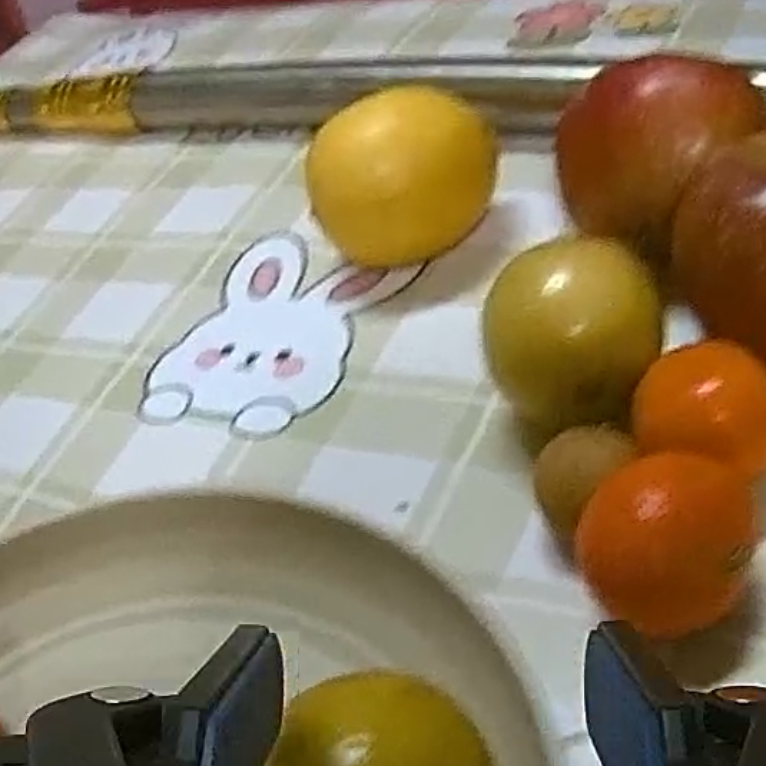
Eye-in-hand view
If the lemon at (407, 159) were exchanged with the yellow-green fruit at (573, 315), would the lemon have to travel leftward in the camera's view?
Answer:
no
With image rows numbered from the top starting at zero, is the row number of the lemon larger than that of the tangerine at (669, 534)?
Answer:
no
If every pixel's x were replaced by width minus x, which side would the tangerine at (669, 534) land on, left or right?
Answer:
left
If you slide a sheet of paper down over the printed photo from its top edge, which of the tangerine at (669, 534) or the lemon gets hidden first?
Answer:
the lemon
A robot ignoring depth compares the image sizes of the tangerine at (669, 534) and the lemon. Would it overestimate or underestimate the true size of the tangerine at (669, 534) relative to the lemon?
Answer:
overestimate
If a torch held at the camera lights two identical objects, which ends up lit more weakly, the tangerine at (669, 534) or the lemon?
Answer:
the lemon
